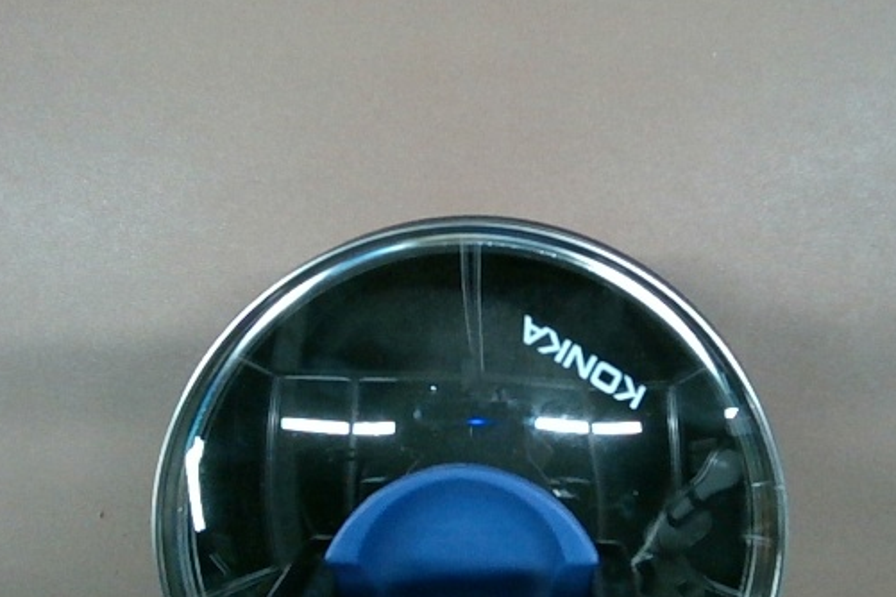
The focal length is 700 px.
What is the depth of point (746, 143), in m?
0.260
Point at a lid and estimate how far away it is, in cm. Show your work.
Pixel: (505, 345)
Edge pixels: (175, 417), (775, 451)
Size in the image = √((775 - 175)² + (451 - 417)²) = 601 px
True size ≈ 15.7 cm
Distance = focal length · true size / size in the image = 700 · 15.7 / 601 = 18.3 cm
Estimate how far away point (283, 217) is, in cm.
26.5
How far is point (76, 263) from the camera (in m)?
0.268
